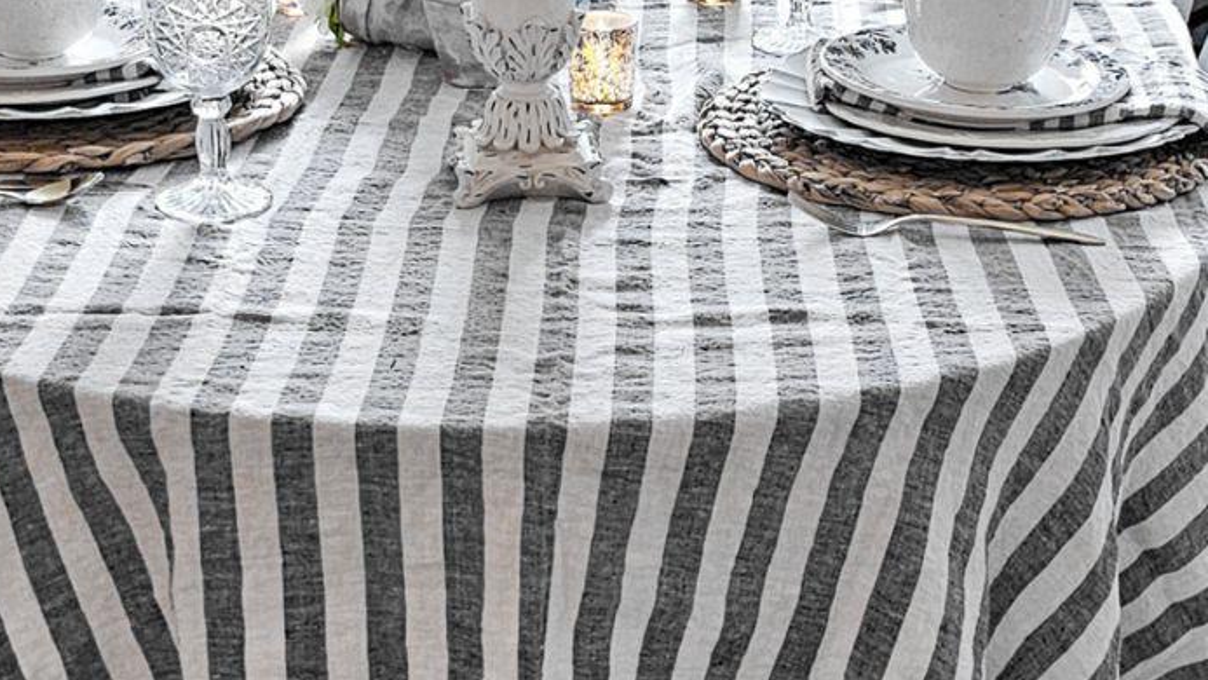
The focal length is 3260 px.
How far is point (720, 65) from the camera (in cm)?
228.2
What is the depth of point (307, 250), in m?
1.948
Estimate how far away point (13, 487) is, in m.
1.797
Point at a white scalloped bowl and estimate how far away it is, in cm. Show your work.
Location: (985, 11)
Edge pixels: (903, 9), (1071, 11)
Size in the image = √((1071 - 903)² + (11 - 9)²) = 168 px
True size ≈ 10.7 cm
Depth = focal length × true size / size in the image = 3260 × 10.7 / 168 = 207.6 cm
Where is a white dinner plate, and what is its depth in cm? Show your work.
Location: (863, 138)
Edge pixels: (762, 96), (1194, 131)
Size in the image = √((1194 - 762)² + (131 - 96)²) = 433 px
True size ≈ 28.0 cm
Depth = focal length × true size / size in the image = 3260 × 28.0 / 433 = 210.8 cm
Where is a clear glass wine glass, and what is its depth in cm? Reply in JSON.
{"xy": [208, 49], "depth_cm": 197.1}
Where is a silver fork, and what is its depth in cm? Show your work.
Location: (884, 225)
Edge pixels: (794, 204), (1104, 243)
Size in the image = √((1104 - 794)² + (243 - 204)²) = 312 px
True size ≈ 19.0 cm
Depth = focal length × true size / size in the image = 3260 × 19.0 / 312 = 198.5 cm
